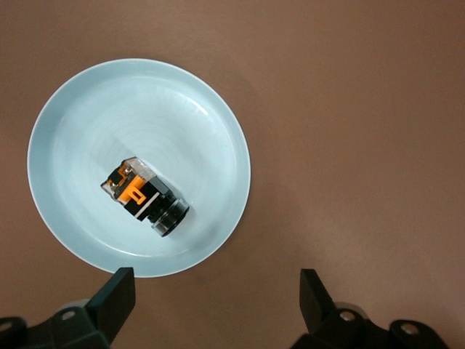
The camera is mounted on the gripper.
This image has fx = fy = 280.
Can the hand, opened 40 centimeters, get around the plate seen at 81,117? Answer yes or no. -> Yes.
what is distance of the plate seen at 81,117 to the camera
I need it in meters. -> About 0.241 meters from the camera.
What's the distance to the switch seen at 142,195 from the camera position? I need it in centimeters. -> 22.1 centimeters from the camera.
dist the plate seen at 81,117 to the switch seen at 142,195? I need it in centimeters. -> Close to 9.1 centimeters.
